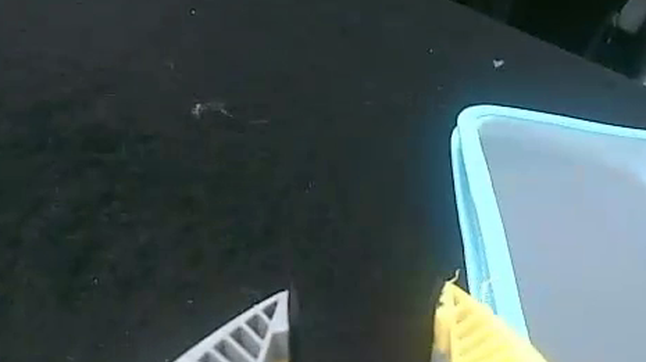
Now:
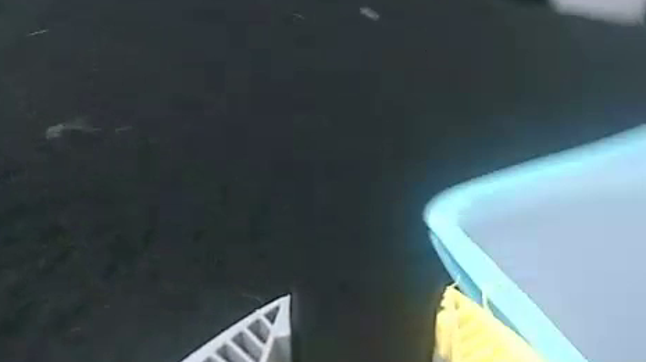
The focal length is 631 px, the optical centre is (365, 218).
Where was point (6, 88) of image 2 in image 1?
[158, 57]
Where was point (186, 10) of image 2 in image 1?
[328, 21]
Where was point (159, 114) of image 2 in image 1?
[291, 114]
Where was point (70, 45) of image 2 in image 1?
[219, 30]
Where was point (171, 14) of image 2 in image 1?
[314, 22]
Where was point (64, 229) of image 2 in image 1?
[194, 202]
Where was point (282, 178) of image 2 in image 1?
[397, 201]
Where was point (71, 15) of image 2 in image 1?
[224, 3]
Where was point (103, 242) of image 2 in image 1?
[227, 223]
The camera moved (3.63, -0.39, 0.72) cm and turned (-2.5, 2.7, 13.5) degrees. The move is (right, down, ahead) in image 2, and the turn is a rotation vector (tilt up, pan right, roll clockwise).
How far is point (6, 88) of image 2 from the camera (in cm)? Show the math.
In image 1: (158, 57)
Lens distortion: small
Without the rotation = (158, 57) rotated by (2.5, -2.7, -13.5) degrees = (86, 83)
Disparity in x = 86 − 6 = 80 px
Pixels from centre = 86 − 365 = -279 px
Depth = (focal length × move right − pixels from centre × move ahead) / disparity = (631 × 3.63 − (-279) × 0.72) / 80 = (2290.53 − (-200.88)) / 80 = 2491.41 / 80 = 31.1 cm
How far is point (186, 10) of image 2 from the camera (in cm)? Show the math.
In image 1: (328, 21)
Lens distortion: small
Without the rotation = (328, 21) rotated by (2.5, -2.7, -13.5) degrees = (248, 7)
Disparity in x = 248 − 186 = 62 px
Pixels from centre = 248 − 365 = -117 px
Depth = (focal length × move right − pixels from centre × move ahead) / disparity = (631 × 3.63 − (-117) × 0.72) / 62 = (2290.53 − (-84.24)) / 62 = 2374.77 / 62 = 38.3 cm
